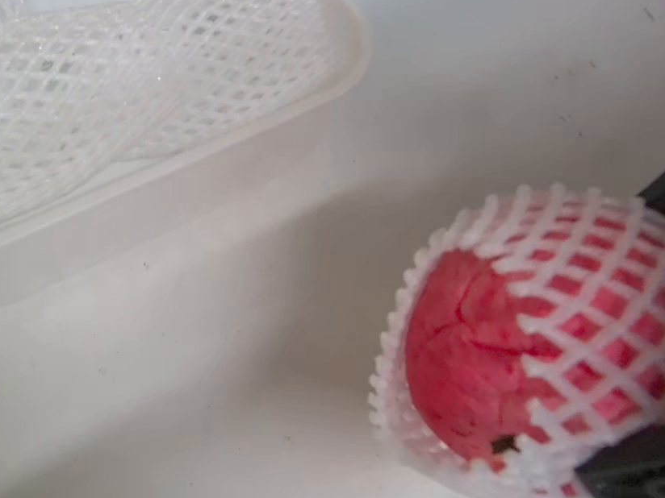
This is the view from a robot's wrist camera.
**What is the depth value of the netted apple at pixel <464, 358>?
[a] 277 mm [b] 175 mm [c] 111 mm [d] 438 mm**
[b] 175 mm

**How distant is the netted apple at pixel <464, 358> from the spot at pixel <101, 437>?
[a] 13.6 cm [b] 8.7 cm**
[a] 13.6 cm

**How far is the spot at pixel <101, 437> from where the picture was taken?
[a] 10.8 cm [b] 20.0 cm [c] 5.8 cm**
[b] 20.0 cm

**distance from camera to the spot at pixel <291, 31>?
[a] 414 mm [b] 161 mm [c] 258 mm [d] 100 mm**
[c] 258 mm

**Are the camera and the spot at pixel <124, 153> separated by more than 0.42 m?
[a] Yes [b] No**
[b] No

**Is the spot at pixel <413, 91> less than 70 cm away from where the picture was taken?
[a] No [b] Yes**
[b] Yes

